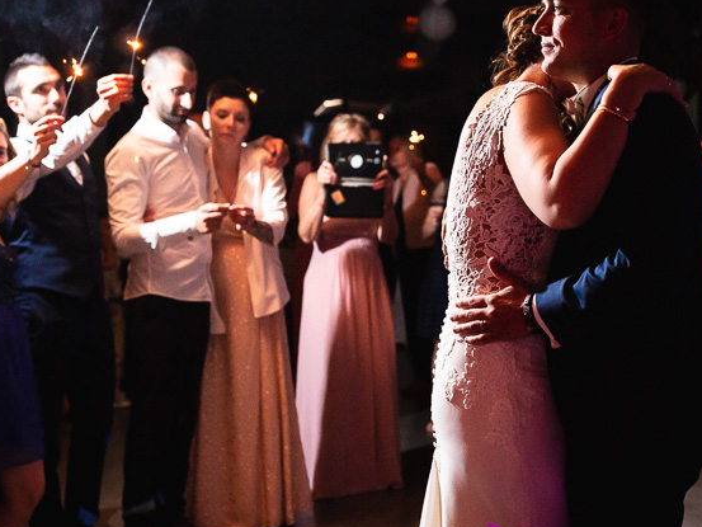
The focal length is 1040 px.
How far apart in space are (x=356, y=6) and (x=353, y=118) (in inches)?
278

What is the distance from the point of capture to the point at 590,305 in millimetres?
1667

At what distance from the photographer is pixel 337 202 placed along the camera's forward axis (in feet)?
14.1

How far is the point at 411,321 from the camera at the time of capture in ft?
23.9

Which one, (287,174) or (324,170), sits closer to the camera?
(324,170)

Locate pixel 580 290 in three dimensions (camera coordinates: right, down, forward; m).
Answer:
(0.37, 0.04, 1.68)

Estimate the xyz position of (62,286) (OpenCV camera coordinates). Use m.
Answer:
(-0.90, 0.07, 3.26)

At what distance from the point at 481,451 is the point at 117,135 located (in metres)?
7.45

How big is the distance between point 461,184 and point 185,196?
6.19ft

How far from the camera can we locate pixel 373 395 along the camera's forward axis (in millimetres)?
4326

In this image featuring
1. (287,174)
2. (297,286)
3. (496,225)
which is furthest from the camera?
(287,174)

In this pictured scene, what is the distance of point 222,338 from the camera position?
3764 mm

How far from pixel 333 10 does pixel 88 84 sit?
4.62 metres

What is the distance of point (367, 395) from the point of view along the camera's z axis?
431 cm

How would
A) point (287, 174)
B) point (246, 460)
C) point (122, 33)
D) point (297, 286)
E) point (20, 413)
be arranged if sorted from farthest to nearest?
1. point (287, 174)
2. point (122, 33)
3. point (297, 286)
4. point (246, 460)
5. point (20, 413)

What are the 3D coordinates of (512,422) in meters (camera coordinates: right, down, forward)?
(0.28, 0.27, 1.79)

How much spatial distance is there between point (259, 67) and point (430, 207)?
17.1ft

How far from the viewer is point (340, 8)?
11.1 m

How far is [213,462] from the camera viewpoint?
3.73 meters

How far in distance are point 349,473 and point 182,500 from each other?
0.90 metres

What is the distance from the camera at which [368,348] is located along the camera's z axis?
14.2ft

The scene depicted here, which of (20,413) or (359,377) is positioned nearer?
(20,413)

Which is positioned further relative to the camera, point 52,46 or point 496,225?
point 52,46
